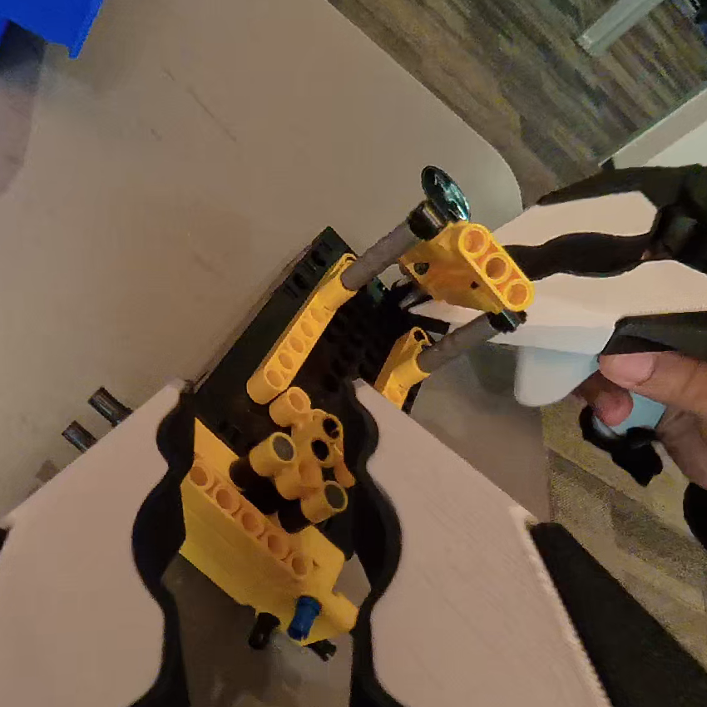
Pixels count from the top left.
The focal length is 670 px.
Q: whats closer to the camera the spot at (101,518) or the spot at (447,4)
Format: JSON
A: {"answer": "spot at (101,518)"}
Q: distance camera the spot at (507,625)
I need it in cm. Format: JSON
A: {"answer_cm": 7.8}
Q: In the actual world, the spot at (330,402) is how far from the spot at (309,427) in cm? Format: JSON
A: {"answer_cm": 3.2}
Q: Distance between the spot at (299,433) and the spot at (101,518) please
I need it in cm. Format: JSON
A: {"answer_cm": 7.2}
